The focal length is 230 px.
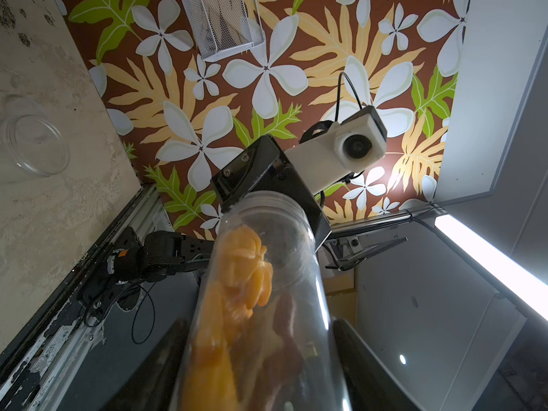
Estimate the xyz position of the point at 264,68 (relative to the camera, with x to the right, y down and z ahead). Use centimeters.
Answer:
(-2.6, -33.7, 60.0)

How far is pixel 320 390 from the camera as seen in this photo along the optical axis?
6.5cm

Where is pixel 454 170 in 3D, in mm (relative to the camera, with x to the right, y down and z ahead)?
(622, -116, 839)

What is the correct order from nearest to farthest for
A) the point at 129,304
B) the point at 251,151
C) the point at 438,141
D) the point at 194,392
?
the point at 194,392 < the point at 251,151 < the point at 129,304 < the point at 438,141

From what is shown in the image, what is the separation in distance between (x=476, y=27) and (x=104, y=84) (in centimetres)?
97.7

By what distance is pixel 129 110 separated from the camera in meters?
0.613

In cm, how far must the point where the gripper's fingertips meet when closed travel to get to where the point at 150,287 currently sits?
60.6

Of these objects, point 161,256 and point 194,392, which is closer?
point 194,392

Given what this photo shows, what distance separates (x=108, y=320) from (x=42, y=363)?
0.410 ft

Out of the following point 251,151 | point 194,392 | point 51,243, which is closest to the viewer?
point 194,392

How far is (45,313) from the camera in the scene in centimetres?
32.0

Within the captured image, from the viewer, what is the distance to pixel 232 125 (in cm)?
65.8

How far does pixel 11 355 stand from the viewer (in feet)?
0.891

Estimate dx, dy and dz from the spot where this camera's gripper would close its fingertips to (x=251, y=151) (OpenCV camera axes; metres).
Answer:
(-0.016, -0.096, 0.115)

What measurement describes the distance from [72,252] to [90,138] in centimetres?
23.5

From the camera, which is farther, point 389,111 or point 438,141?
point 438,141

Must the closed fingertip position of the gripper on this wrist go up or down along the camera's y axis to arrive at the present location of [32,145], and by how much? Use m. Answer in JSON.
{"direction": "up", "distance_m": 0.110}

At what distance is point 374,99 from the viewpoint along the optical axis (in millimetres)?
664

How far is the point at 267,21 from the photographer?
1.821 ft

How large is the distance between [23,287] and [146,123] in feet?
1.535

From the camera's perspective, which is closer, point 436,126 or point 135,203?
point 135,203

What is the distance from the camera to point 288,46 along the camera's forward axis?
0.583m

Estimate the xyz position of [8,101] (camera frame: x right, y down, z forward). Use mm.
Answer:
(-396, -145, 317)

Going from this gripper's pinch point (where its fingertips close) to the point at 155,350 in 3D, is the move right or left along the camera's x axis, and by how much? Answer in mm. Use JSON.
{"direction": "left", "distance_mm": 33}

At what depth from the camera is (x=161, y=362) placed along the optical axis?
0.227ft

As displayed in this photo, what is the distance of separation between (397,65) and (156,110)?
0.664m

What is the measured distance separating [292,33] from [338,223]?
0.569 metres
